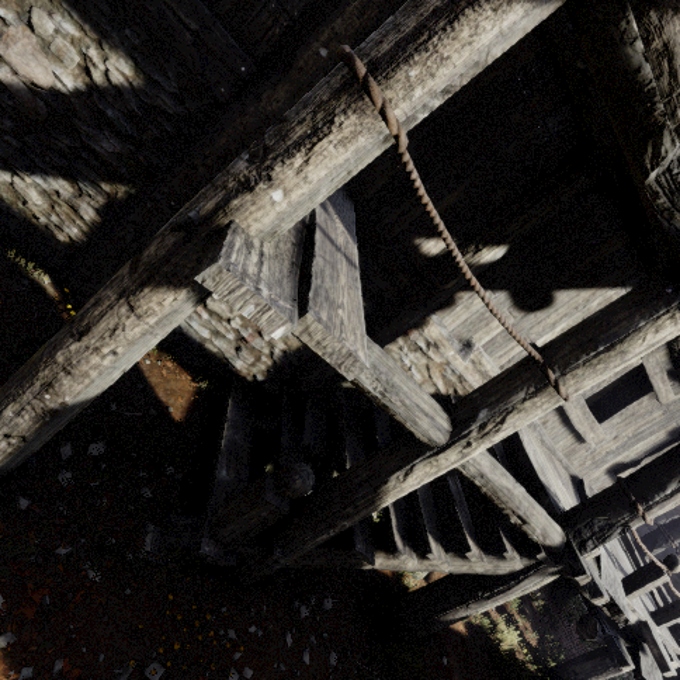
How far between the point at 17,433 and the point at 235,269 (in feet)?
6.57

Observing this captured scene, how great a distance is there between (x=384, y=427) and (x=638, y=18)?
14.4 feet

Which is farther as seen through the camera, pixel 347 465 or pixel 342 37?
pixel 347 465

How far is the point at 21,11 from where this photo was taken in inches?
140

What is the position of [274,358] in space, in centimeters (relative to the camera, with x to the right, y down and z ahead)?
(-79, 25, 551)

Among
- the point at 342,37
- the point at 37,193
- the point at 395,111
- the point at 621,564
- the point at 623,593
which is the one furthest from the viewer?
the point at 621,564

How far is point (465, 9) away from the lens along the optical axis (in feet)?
6.28

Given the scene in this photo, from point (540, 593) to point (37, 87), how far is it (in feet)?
38.4

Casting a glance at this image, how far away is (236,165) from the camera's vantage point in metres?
2.27

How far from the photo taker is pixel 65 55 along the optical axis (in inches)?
146

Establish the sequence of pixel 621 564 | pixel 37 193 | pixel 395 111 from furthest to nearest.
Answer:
pixel 621 564 → pixel 37 193 → pixel 395 111

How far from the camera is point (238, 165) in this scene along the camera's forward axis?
2.26m

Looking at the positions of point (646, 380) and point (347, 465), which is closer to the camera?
point (347, 465)

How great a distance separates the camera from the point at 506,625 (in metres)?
7.82

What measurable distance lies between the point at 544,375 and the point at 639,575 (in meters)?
4.24

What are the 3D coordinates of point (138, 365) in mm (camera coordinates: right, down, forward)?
(-2154, 295, 4891)

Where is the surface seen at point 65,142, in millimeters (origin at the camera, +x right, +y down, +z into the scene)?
(-2347, -1675, 4054)

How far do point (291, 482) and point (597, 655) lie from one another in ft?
25.0

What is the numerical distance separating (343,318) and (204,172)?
2520 millimetres

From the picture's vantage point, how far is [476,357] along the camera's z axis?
5.74m

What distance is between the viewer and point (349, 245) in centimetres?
345

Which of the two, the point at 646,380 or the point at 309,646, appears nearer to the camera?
the point at 309,646

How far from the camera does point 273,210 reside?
7.47 feet
